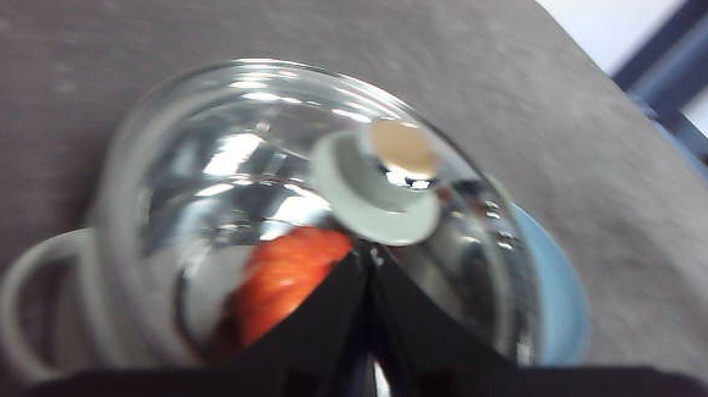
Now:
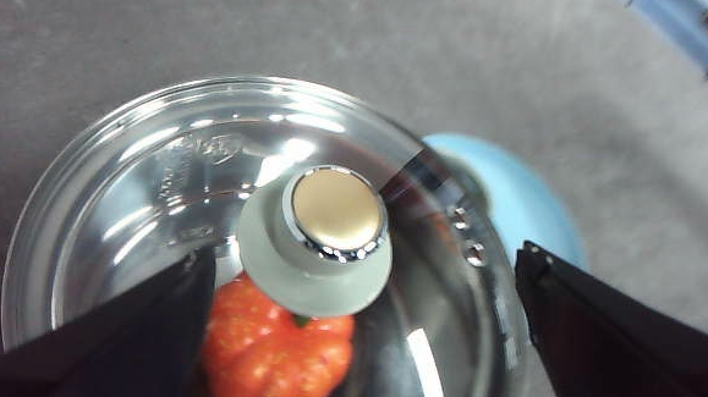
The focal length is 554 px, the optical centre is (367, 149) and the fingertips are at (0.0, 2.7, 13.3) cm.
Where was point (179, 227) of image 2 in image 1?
[235, 201]
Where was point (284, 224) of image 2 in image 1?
[360, 155]
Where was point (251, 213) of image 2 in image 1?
[324, 156]
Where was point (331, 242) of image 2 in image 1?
[400, 172]
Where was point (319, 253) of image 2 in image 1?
[389, 178]
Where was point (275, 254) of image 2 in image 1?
[344, 186]
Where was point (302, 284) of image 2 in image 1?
[367, 211]
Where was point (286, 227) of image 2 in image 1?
[362, 159]
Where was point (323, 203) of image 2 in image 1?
[393, 145]
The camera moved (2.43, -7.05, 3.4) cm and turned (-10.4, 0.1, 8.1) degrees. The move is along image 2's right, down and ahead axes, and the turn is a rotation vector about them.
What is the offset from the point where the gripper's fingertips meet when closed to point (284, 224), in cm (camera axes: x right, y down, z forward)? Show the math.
Match in image 1: (360, 155)
Lens distortion: small
Corrected for the turn = (360, 155) rotated by (10.4, -0.1, -8.1) degrees = (353, 55)
Parallax in y = 55 − 224 = -169 px
Pixels from centre = 55 − 149 = -94 px
Depth = (focal length × move down − pixels from centre × move ahead) ÷ parallax = (554 × (-7.05) − (-94) × 3.4) ÷ (-169) = (-3905.7 − (-319.6)) ÷ (-169) = -3586.1 ÷ (-169) = 21.2 cm
Right of the camera = (x − centre x) × depth ÷ focal length = (284 − 367) × 21.2 ÷ 554 = -3.2 cm
Down from the camera = (y − centre y) × depth ÷ focal length = (224 − 149) × 21.2 ÷ 554 = 2.9 cm
From the fingertips = (right, down, depth) − fingertips = (-3.2, 2.9, 21.2) − (0.0, 2.7, 13.3) = (-3.2, 0.2, 7.9) cm
If I closed now, would that point be between the fingertips? no
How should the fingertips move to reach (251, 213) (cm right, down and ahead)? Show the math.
Match in image 1: (324, 156)
Lens distortion: small
Corrected for the turn = (324, 156) rotated by (10.4, -0.1, -8.1) degrees = (317, 61)
Parallax in y = 61 − 213 = -152 px
Pixels from centre = 61 − 149 = -88 px
Depth = (focal length × move down − pixels from centre × move ahead) ÷ parallax = (554 × (-7.05) − (-88) × 3.4) ÷ (-152) = (-3905.7 − (-299.2)) ÷ (-152) = -3606.5 ÷ (-152) = 23.7 cm
Right of the camera = (x − centre x) × depth ÷ focal length = (251 − 367) × 23.7 ÷ 554 = -5.0 cm
Down from the camera = (y − centre y) × depth ÷ focal length = (213 − 149) × 23.7 ÷ 554 = 2.7 cm
From the fingertips = (right, down, depth) − fingertips = (-5.0, 2.7, 23.7) − (0.0, 2.7, 13.3) = (-5.0, 0.0, 10.4) cm
If I closed now, would that point be between the fingertips? no
